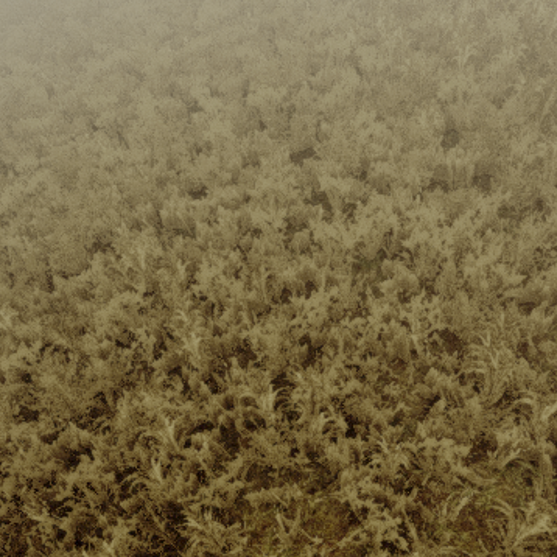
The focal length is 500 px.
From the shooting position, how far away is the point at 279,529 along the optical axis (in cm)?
386

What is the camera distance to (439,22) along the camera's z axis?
30.4 feet

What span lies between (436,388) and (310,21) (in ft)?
28.2

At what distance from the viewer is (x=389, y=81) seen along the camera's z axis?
30.2ft

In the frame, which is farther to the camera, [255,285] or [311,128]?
[311,128]

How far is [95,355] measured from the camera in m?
5.58

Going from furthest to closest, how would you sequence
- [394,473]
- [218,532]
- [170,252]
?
1. [170,252]
2. [394,473]
3. [218,532]

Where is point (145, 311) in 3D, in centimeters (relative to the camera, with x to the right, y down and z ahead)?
(-161, 42, 582)

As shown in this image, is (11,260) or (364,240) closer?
(364,240)

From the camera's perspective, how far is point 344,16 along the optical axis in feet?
34.5

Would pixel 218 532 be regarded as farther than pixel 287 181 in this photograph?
No

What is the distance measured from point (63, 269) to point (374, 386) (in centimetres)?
445

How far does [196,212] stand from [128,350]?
2481mm

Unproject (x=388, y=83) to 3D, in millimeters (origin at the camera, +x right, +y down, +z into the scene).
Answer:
(1688, -3041, 8750)

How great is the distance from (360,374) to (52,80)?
1067 cm

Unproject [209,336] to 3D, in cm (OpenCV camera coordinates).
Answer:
(-78, 66, 541)

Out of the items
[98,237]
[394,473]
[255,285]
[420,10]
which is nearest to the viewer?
[394,473]

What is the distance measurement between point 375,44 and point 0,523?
9.66 m

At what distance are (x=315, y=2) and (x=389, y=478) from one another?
1082cm

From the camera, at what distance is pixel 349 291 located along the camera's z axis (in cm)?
569

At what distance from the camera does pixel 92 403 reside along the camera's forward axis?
16.1 ft

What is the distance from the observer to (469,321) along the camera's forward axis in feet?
16.6

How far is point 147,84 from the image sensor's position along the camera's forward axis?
33.2 feet
